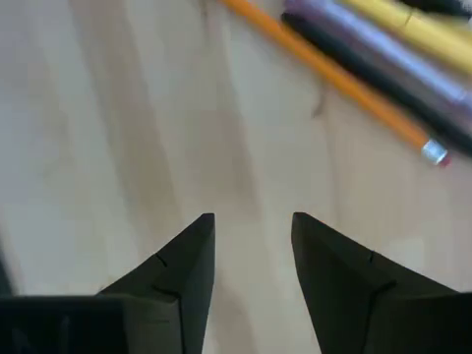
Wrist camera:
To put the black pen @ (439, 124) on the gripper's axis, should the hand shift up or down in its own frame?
up
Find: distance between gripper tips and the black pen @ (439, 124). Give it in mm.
131
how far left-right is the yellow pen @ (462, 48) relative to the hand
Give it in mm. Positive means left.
-110
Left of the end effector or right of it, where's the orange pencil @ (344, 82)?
right
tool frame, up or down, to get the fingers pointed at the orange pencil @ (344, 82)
up
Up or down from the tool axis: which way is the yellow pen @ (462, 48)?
up
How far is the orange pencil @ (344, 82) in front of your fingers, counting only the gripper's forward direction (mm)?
79
